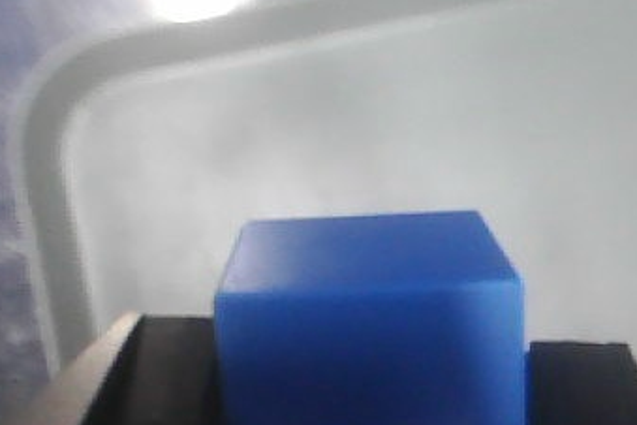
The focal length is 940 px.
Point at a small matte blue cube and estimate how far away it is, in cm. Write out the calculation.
Pixel: (371, 330)
Opposite edges: (224, 397), (522, 384)
Span in pixels = √((522 - 224)² + (397 - 384)²) = 298 px
Real span ≈ 3.3 cm
Distance from the camera = focal length · real span / span in pixels = 940 · 3.3 / 298 = 10.4 cm
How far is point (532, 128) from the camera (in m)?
0.265
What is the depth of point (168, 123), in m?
0.250
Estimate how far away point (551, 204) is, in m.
0.264
